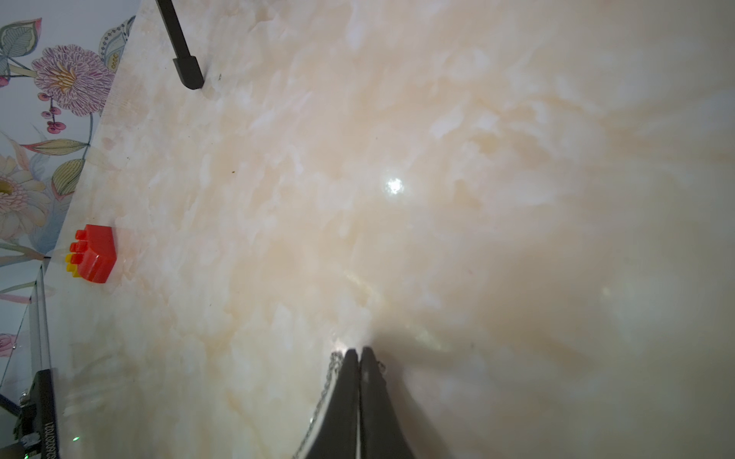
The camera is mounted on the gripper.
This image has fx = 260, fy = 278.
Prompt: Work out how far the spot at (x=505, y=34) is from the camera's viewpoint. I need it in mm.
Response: Approximately 89 mm

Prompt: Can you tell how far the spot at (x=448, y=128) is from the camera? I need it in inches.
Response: Approximately 3.7 in

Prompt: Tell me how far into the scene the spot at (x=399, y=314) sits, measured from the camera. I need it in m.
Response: Approximately 0.093 m

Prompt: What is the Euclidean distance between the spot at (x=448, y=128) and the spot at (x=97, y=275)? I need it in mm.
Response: Approximately 339 mm

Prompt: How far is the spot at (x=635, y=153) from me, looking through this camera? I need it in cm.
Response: Approximately 6.7 cm

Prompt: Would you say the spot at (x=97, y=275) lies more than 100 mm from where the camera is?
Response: Yes

